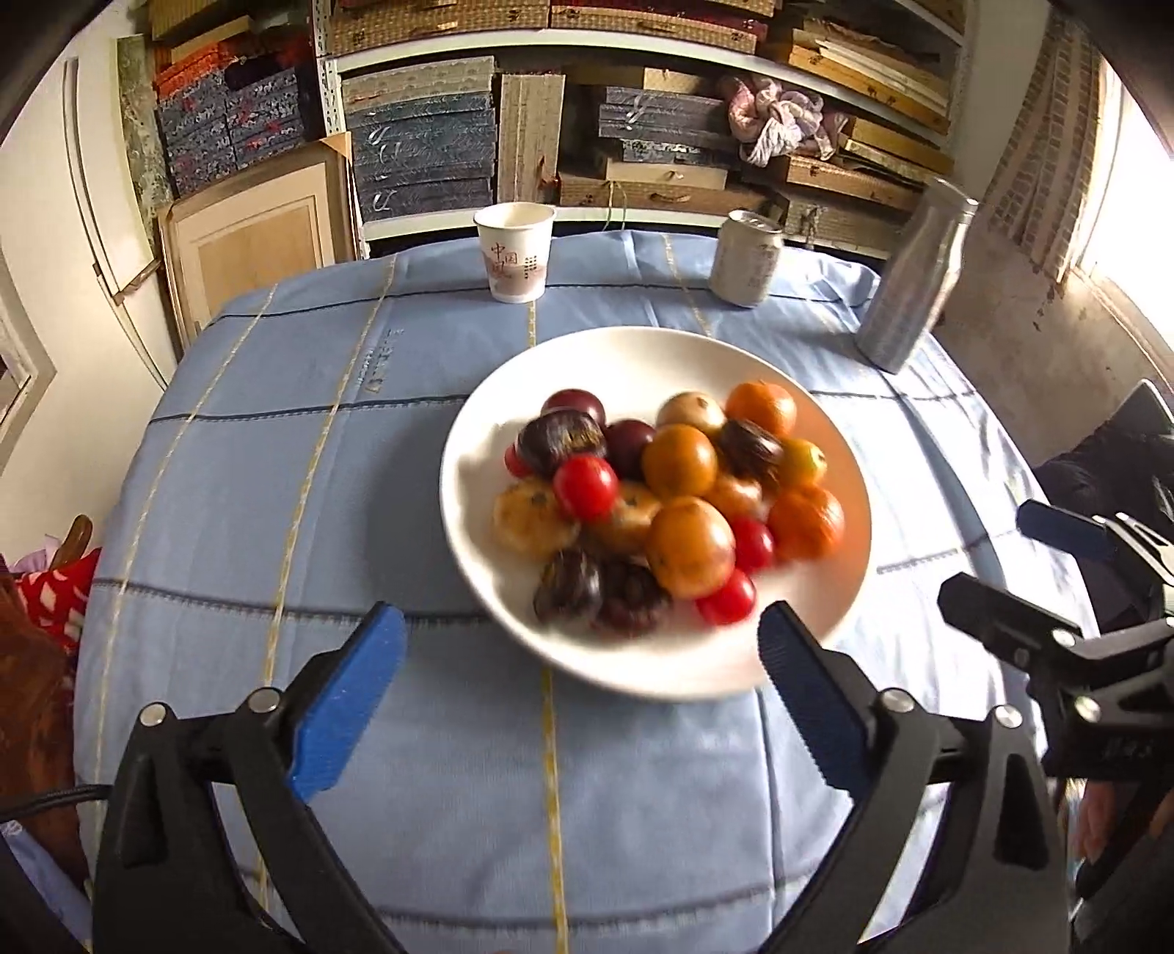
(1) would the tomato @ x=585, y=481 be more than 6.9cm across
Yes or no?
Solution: no
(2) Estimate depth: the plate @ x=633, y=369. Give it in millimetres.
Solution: 319mm
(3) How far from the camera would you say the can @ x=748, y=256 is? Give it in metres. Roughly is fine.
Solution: 0.37m
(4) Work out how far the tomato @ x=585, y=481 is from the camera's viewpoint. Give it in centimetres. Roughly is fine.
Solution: 20cm
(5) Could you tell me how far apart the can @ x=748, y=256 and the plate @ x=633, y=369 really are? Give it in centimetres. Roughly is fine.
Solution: 19cm
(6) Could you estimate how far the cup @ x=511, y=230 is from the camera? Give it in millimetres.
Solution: 332mm
